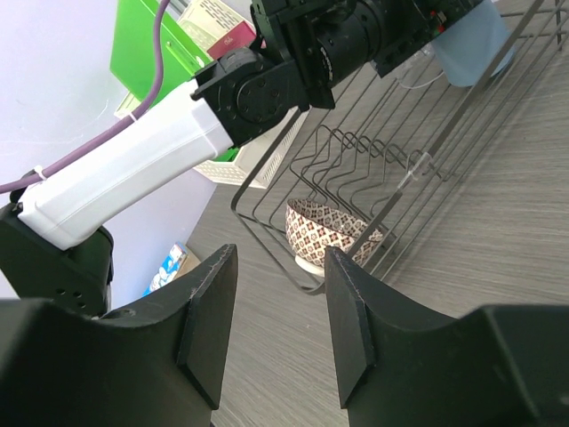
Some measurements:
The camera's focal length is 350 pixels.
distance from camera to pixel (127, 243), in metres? about 0.789 metres
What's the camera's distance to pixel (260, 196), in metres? about 0.690 metres
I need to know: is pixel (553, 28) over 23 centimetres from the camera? yep
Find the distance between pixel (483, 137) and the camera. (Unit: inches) about 15.7 inches
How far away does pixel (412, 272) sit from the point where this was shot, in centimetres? about 37.9 centimetres
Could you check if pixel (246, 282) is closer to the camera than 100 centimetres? yep
